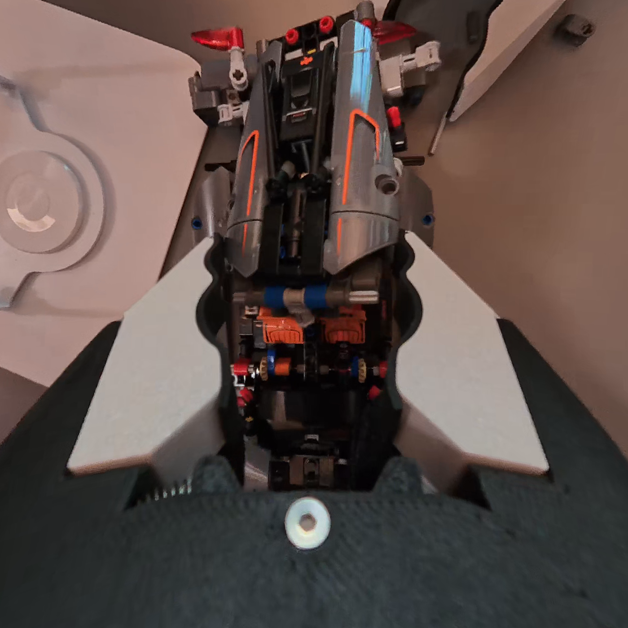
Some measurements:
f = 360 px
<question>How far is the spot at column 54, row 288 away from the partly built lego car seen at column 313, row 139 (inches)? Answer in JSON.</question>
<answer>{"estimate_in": 7.8}</answer>
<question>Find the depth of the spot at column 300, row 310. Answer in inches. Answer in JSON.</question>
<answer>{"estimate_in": 5.4}</answer>
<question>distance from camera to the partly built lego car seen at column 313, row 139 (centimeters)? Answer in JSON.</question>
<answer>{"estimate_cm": 13.2}</answer>
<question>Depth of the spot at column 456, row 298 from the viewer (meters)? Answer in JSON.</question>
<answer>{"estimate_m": 0.097}</answer>
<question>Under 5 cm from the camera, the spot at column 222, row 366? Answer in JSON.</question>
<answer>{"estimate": false}</answer>
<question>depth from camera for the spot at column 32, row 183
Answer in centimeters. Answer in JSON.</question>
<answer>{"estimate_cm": 20.7}</answer>
